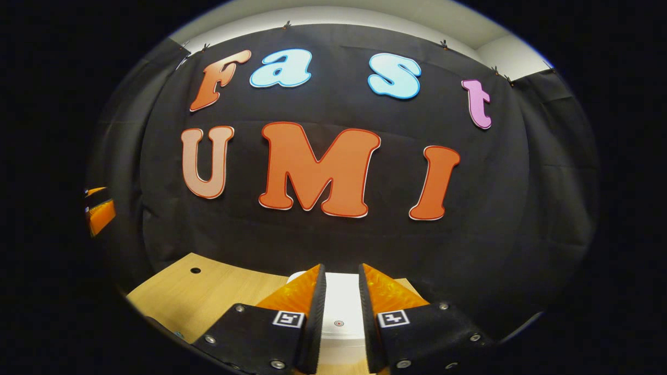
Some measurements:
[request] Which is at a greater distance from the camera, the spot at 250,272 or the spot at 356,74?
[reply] The spot at 250,272.
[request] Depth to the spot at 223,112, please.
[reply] 461 millimeters.
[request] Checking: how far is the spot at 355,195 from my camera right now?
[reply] 489 millimeters.
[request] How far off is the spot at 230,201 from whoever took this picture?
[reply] 528 millimeters.
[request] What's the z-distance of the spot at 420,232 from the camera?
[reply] 526 millimeters.
